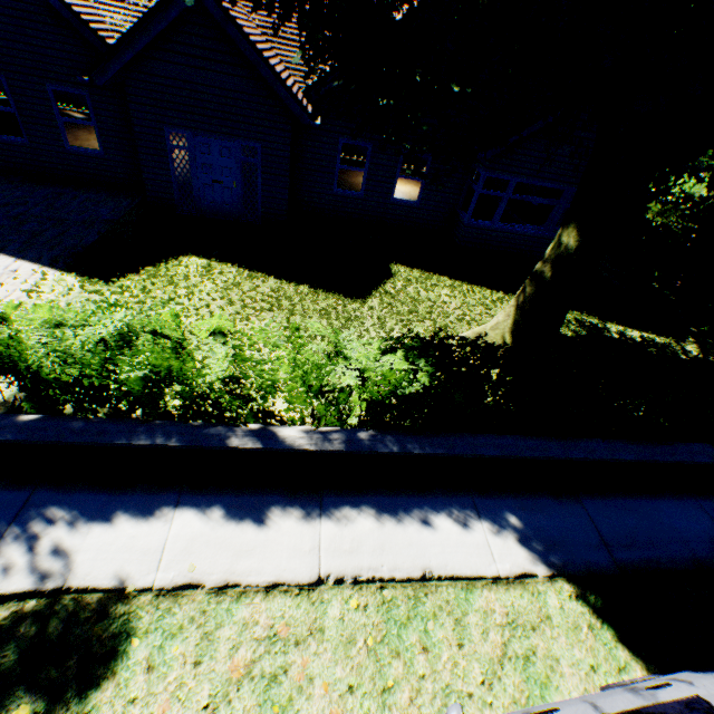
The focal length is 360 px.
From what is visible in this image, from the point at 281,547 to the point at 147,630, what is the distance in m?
1.44

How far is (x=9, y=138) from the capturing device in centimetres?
1036

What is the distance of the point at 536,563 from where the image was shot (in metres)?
4.65

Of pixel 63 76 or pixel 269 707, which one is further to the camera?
pixel 63 76

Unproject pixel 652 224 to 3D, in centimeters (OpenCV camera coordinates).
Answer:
(947, -424, 1145)

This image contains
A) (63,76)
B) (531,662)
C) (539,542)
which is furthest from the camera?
(63,76)

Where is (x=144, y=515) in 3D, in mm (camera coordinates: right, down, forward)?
(-2539, 1900, 4266)

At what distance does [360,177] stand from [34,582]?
59.7ft

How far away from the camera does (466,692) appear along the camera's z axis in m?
3.56

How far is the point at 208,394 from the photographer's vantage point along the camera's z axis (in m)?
4.43

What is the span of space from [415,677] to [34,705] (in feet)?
11.0

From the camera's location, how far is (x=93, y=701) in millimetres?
3082

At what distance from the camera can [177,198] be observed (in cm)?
1079

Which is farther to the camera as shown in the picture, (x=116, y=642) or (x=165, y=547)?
(x=165, y=547)

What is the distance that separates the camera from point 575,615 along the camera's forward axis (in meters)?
4.26

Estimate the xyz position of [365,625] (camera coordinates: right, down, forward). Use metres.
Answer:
(0.09, 2.88, 3.83)

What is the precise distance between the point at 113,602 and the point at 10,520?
1603 millimetres

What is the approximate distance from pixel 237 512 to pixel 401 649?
2.38 meters

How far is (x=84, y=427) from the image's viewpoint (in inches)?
164

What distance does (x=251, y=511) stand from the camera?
4523 mm

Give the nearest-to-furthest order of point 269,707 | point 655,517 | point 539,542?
point 269,707 < point 539,542 < point 655,517

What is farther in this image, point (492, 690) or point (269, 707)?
point (492, 690)

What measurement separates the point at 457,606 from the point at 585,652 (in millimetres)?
1457
